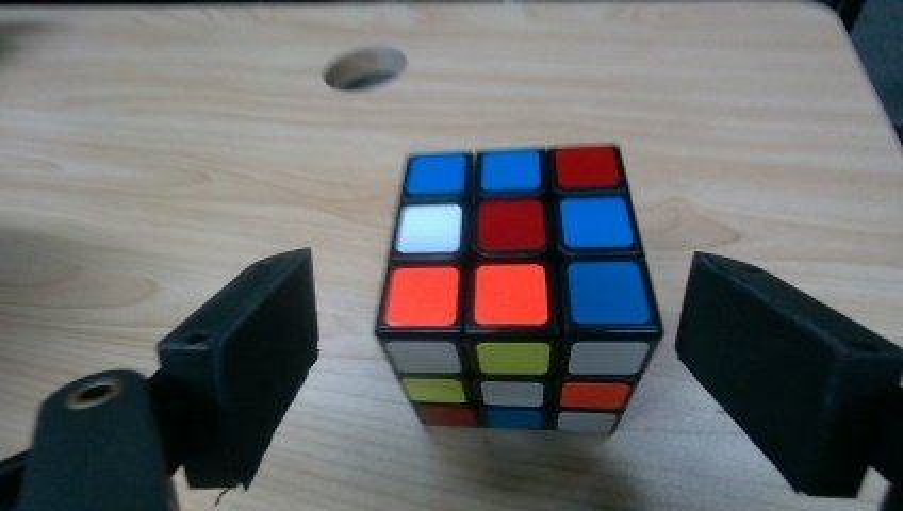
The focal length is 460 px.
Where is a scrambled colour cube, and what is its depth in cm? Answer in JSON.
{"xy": [516, 288], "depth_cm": 8.1}
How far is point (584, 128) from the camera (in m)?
0.210
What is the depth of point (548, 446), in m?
0.128
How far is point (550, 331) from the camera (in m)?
0.088
